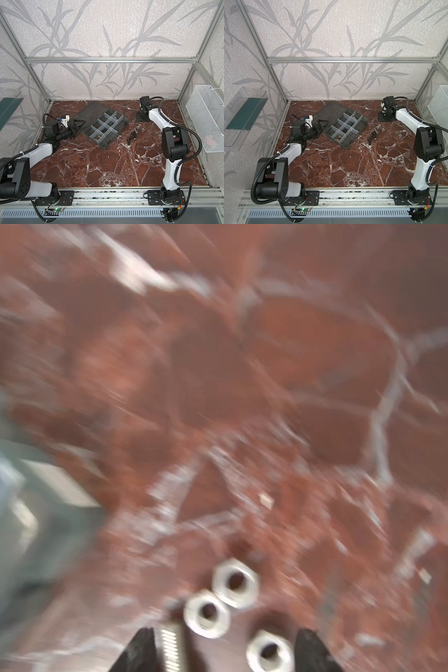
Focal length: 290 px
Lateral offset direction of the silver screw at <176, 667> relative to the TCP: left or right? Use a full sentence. Measured against the claw, the silver screw at <176, 667> lies left.
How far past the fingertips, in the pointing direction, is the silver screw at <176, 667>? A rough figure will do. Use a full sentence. For the fingertips to be even with the silver screw at <176, 667>, the arm must advance 4 centimeters.
